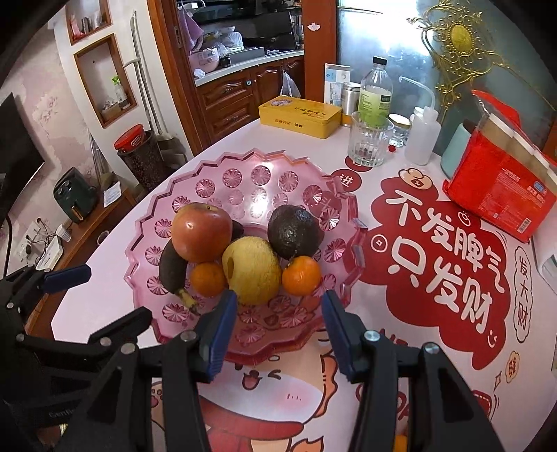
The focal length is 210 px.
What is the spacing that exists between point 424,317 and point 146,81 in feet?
4.96

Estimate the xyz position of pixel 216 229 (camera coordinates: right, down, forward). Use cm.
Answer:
(-6.5, -1.0, 21.2)

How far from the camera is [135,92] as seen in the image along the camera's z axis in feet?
2.83

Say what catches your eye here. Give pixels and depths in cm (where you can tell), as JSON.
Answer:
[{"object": "yellow pear", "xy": [251, 270], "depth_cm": 19.4}, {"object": "blackened banana", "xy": [172, 269], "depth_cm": 21.4}, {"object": "pink glass fruit plate", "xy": [250, 181]}, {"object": "dark avocado", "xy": [294, 232], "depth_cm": 21.5}, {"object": "red apple", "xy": [201, 232], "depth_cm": 20.5}]

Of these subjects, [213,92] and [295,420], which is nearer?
[295,420]

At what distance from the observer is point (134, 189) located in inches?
46.15

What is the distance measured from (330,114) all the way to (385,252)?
0.32m

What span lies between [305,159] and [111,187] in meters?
1.35

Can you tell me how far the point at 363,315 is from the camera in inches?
8.77

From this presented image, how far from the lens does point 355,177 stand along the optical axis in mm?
348

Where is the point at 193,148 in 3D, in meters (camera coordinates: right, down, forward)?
(-0.515, -0.545, 1.119)

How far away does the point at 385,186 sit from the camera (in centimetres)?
33.5

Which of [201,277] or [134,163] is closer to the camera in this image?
[201,277]

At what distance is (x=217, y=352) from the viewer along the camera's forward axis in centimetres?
7.8

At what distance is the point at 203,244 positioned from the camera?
0.21m

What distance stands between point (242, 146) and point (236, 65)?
1.10 metres

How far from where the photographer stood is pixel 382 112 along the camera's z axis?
0.36m

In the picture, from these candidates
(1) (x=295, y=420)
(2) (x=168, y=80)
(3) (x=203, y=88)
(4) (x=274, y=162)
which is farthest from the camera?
(3) (x=203, y=88)
